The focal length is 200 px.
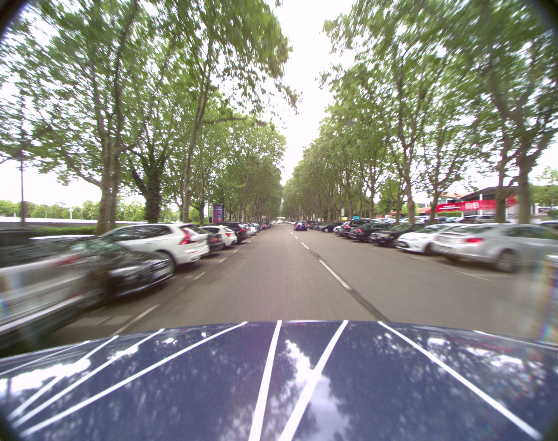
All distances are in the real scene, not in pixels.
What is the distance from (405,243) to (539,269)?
12.5ft

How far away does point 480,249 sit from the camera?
19.2 feet

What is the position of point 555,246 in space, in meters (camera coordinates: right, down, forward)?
(8.20, 0.71, 5.83)

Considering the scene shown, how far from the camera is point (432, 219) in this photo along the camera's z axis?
74.5 feet

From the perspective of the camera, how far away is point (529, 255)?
5777mm

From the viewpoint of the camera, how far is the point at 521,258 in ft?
19.1

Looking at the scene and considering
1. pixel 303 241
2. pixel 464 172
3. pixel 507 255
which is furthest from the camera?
pixel 464 172

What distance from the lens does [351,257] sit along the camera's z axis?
8.59 m

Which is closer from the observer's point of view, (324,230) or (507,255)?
(507,255)

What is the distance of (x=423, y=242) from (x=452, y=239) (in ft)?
6.81

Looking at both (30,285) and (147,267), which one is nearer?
(30,285)

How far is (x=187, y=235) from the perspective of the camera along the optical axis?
6.34 metres

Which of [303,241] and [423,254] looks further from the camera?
[303,241]

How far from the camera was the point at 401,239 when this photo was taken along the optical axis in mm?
9549

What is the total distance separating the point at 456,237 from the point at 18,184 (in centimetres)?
2121

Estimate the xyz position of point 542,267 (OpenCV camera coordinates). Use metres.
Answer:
(7.72, 1.32, 5.77)

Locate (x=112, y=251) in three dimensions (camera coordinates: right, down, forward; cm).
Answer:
(-440, 75, 514)

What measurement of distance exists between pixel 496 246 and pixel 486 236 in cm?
35

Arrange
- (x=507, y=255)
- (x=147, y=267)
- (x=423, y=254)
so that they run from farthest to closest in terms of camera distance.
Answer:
(x=423, y=254), (x=507, y=255), (x=147, y=267)

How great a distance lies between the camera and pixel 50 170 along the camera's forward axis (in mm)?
18482

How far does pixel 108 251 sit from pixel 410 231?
13148 mm

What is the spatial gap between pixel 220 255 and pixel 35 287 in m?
8.09

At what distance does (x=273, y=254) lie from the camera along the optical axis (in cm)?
993
